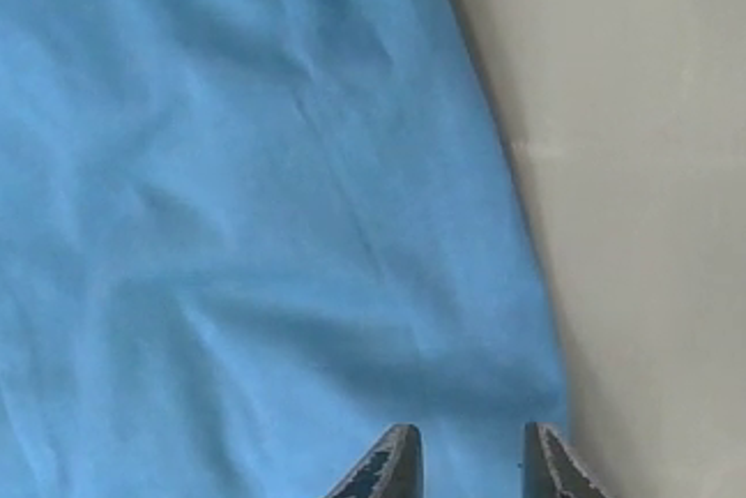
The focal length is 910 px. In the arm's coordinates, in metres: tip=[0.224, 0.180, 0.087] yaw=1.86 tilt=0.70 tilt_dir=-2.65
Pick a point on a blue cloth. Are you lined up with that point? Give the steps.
Blue cloth: pixel (136, 208)
Spot straight below the gripper: (519, 354)
Offset right in the image ~ -0.093 m
Offset up in the image ~ 0.033 m
Image right, in the arm's axes = (cos(yaw), sin(yaw)) = (cos(1.86), sin(1.86)) = (-0.285, 0.958)
Image up, in the arm's axes = (-sin(yaw), cos(yaw)) = (-0.958, -0.285)
Move = offset right * image right + offset up * image up = -0.093 * (-0.285, 0.958) + 0.033 * (-0.958, -0.285) = (-0.005, -0.098) m
New position = tip + move = (0.224, 0.180) + (-0.005, -0.098) = (0.219, 0.082) m
Length of the move = sqrt((-0.005)**2 + (-0.098)**2) = 0.098 m
Lined up (within 0.02 m)? 0.098 >= 0.02, so no
